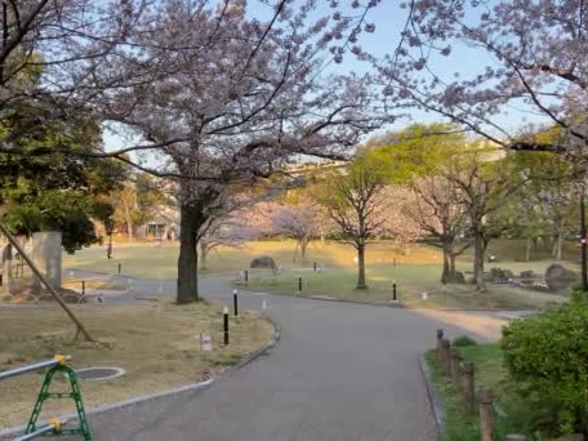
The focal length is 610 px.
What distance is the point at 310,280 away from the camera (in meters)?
35.2

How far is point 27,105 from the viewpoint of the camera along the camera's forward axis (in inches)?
373

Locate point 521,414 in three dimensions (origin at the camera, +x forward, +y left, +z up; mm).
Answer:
(6192, -2257, -1927)

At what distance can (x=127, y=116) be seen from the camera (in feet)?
31.7

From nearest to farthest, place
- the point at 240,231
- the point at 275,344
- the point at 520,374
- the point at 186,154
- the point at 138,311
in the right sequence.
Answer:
the point at 520,374, the point at 186,154, the point at 275,344, the point at 138,311, the point at 240,231

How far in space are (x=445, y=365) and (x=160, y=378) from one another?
460 cm

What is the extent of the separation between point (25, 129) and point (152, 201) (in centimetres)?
2443

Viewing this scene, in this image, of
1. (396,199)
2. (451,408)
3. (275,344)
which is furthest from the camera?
(396,199)

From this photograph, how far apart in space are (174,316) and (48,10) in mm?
11807

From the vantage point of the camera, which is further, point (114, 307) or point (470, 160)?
point (470, 160)

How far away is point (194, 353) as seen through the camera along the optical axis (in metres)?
11.9

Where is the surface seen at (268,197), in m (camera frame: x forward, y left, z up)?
(22.82, 0.94, 0.84)

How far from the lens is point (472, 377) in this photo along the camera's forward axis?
717cm

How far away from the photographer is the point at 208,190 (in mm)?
18633

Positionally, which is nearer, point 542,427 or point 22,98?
point 542,427

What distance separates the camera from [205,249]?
148 feet

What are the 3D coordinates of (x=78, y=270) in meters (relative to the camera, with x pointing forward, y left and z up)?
(47.67, 16.97, -3.90)

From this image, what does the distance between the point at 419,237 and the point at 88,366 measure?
93.8ft

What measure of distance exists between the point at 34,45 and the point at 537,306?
2085 cm

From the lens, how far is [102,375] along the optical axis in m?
9.53

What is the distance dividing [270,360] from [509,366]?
21.9 feet

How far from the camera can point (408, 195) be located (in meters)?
33.4

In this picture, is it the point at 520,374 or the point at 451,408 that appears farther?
the point at 451,408
